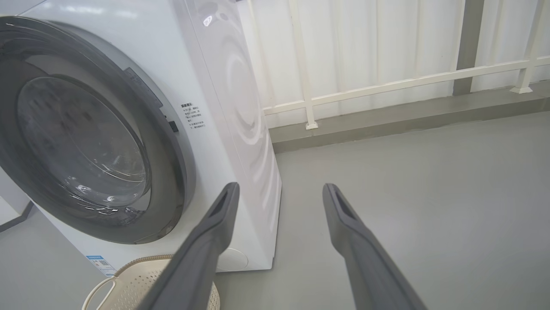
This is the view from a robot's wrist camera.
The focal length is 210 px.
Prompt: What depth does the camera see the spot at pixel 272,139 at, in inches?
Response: ~50.6 in

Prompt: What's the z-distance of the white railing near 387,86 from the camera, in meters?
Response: ~1.143 m

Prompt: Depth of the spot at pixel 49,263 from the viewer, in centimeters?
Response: ~87.7 cm

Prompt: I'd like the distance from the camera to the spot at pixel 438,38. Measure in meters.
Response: ~1.016 m

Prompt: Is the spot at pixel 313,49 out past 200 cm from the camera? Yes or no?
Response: no

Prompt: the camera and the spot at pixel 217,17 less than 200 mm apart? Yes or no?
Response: no

